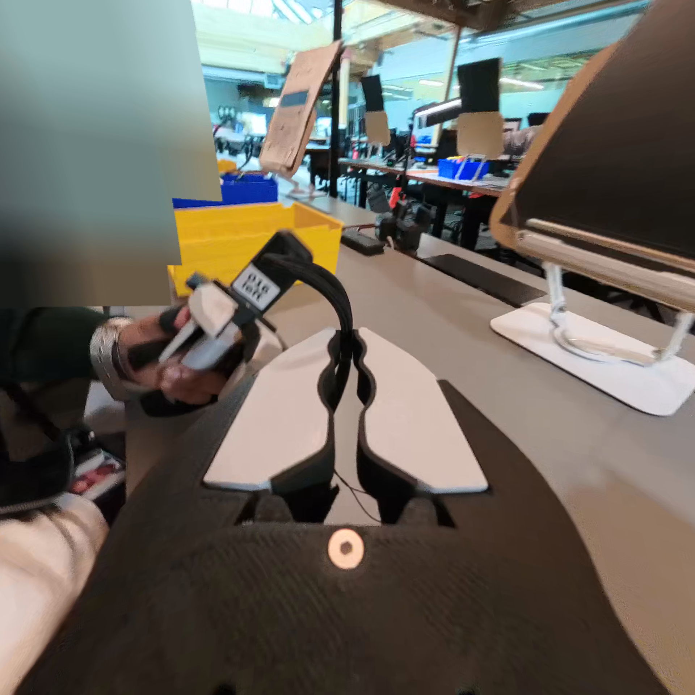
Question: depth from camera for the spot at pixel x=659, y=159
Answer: Estimated at 28.0 centimetres.

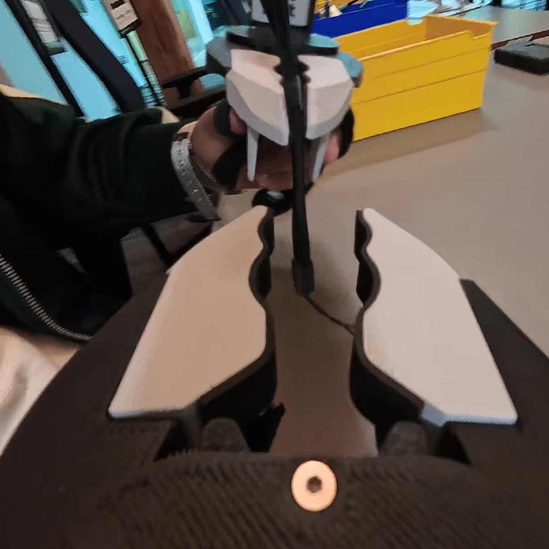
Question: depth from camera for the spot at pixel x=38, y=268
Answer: Estimated at 32.0 centimetres.

